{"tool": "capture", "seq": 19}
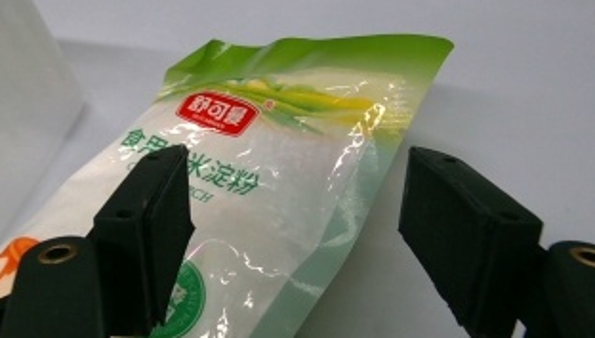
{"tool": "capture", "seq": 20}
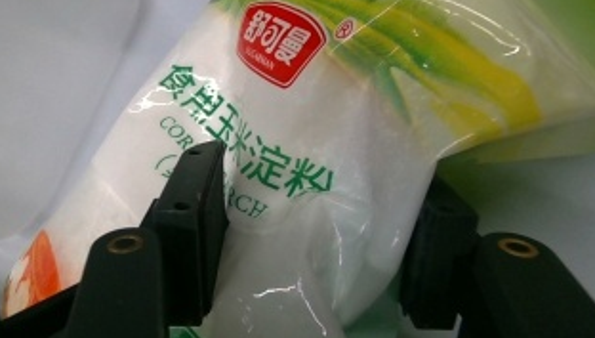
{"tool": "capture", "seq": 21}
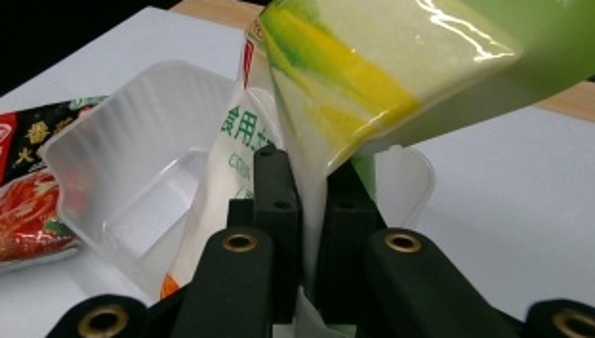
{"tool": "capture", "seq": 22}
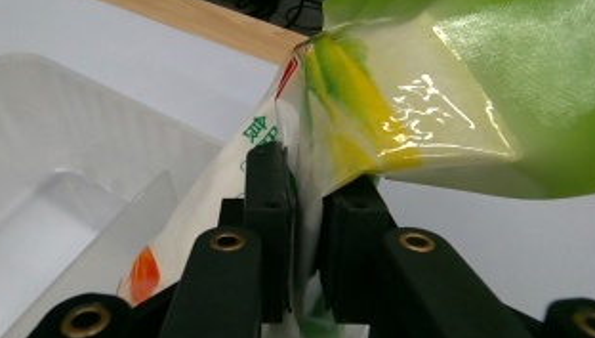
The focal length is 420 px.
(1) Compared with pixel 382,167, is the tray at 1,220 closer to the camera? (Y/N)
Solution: N
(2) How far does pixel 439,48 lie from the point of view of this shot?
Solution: 3.6 in
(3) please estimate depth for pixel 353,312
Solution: 3.4 in
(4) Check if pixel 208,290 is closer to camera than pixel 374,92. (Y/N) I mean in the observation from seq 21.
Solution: Y
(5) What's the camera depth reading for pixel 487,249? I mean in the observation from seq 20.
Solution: 2.8 in
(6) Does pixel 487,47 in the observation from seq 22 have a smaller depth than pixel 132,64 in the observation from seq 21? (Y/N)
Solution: Y
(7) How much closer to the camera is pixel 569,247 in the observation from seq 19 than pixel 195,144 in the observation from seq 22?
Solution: 4.9 in
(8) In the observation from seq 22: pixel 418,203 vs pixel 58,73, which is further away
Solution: pixel 418,203
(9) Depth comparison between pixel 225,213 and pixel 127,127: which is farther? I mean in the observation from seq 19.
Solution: pixel 127,127
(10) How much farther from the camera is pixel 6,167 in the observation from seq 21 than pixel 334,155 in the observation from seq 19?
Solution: 8.7 in
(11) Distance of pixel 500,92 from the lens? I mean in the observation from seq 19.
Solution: 8.6 in
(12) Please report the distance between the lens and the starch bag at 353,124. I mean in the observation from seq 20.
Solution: 3.4 in
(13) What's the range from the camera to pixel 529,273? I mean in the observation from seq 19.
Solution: 3.1 in
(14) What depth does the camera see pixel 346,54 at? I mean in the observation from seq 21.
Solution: 3.6 in
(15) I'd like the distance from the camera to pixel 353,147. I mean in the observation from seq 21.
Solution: 3.4 in
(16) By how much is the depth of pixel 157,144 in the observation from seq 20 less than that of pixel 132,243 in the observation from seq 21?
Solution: 8.6 in
